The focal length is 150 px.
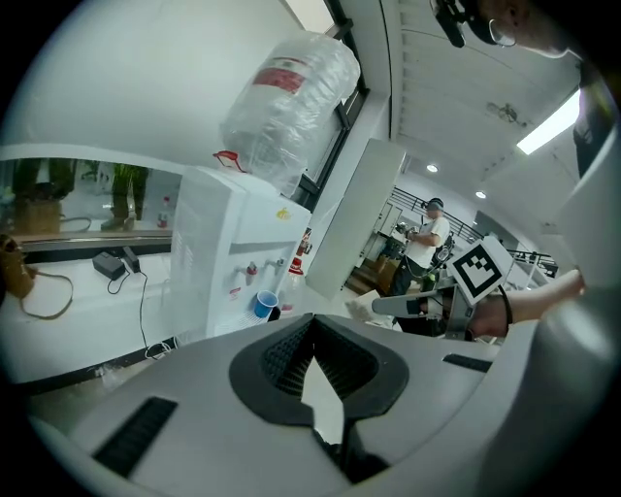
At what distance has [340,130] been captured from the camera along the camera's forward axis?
1.419m

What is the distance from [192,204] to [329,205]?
1.449 m

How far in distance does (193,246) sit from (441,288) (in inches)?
18.11

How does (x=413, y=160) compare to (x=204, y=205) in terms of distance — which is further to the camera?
(x=413, y=160)

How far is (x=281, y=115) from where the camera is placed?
0.251m

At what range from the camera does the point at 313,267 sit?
1713 mm

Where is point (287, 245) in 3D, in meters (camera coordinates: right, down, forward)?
(-0.075, -0.005, 0.464)

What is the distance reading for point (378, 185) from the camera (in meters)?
1.392

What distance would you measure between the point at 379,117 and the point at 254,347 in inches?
88.56

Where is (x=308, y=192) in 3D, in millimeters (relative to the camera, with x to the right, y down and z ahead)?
(-36, -626, 1641)

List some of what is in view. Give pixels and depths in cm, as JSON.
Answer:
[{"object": "cup", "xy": [262, 305], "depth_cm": 44.9}]

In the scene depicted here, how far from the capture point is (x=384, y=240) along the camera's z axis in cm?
221.0

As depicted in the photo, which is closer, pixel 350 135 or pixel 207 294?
pixel 207 294

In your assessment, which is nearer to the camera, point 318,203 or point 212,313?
point 212,313

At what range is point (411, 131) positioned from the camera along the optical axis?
6.494 feet

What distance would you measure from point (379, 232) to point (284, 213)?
2.056m

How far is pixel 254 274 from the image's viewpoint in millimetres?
325

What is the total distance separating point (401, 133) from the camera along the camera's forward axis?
7.203 feet
